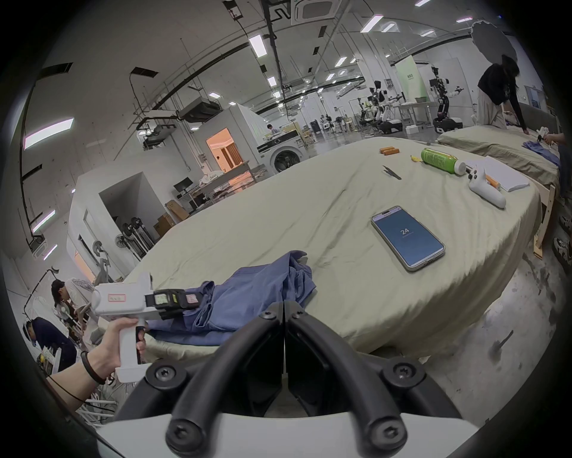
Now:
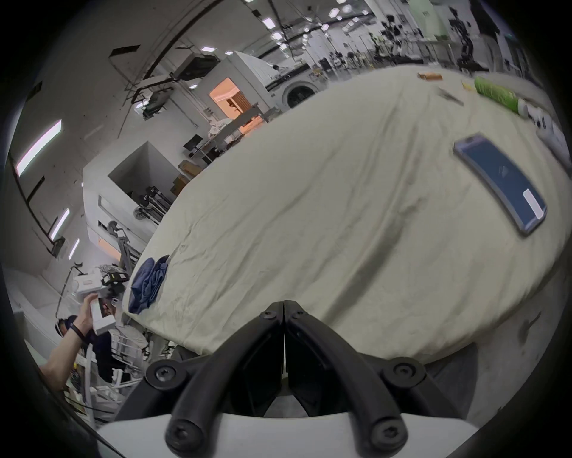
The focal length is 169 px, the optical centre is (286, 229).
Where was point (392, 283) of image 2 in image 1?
[307, 303]
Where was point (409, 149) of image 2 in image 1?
[340, 223]
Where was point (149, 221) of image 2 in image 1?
[129, 251]
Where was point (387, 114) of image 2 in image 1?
[337, 193]
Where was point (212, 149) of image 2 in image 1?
[199, 195]
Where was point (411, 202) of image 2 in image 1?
[328, 259]
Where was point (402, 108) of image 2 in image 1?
[351, 187]
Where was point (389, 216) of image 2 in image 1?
[313, 267]
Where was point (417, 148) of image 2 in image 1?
[346, 222]
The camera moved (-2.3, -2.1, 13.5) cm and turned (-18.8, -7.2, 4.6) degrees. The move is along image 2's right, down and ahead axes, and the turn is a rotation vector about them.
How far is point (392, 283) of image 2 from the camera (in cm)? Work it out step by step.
In image 1: (307, 303)
Lens distortion: too large to triangulate
Depth by eye ≈ 12.4 cm
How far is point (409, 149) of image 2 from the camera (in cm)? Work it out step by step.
In image 1: (340, 223)
Lens distortion: too large to triangulate
Depth by eye ≈ 18.9 cm
